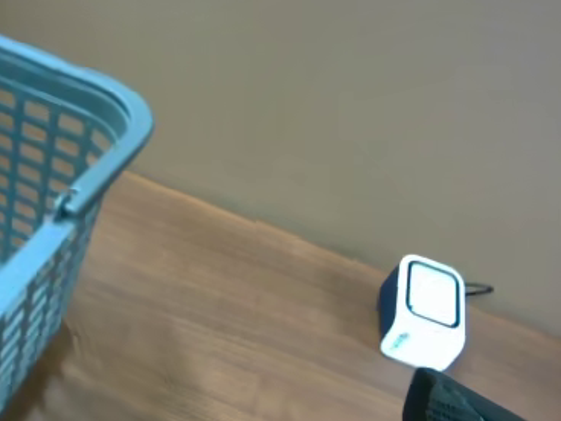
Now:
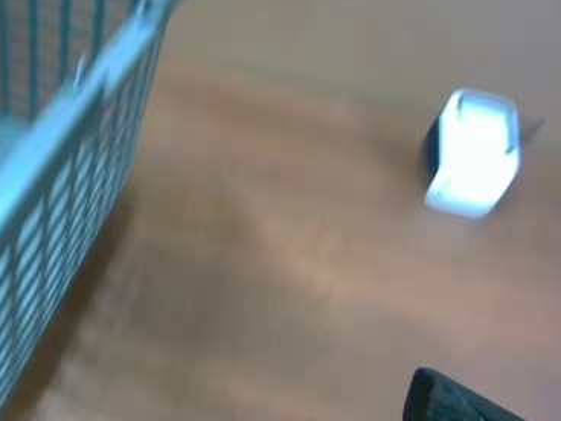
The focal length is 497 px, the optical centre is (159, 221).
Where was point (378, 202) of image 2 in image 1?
[330, 350]
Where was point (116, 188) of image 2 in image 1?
[43, 337]
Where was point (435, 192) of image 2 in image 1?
[388, 345]
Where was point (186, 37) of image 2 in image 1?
[156, 153]
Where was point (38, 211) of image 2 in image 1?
out of view
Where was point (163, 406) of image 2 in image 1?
out of view
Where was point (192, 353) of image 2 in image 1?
out of view
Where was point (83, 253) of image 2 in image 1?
out of view
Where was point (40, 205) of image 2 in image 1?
out of view
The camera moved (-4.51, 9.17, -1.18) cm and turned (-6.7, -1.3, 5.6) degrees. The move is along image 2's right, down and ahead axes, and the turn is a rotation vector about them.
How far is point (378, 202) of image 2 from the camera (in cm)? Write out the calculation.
Same point in image 1: (330, 350)
Lens distortion: small
With the camera's turn undone = (330, 350) rotated by (6.7, 1.3, -5.6) degrees = (348, 273)
Parallax in y = 273 - 202 = 71 px
Pixels from centre = 273 - 221 = 52 px
Depth = (focal length * move down - pixels from centre * move ahead) / parallax = (497 * 9.17 - 52 * (-1.18)) / 71 = (4557.49 - (-61.36)) / 71 = 4618.85 / 71 = 65.1 cm
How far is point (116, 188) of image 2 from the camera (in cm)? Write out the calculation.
Same point in image 1: (43, 337)
Lens distortion: small
With the camera's turn undone = (43, 337) rotated by (6.7, 1.3, -5.6) degrees = (66, 287)
Parallax in y = 287 - 188 = 99 px
Pixels from centre = 287 - 221 = 66 px
Depth = (focal length * move down - pixels from centre * move ahead) / parallax = (497 * 9.17 - 66 * (-1.18)) / 99 = (4557.49 - (-77.88)) / 99 = 4635.37 / 99 = 46.8 cm
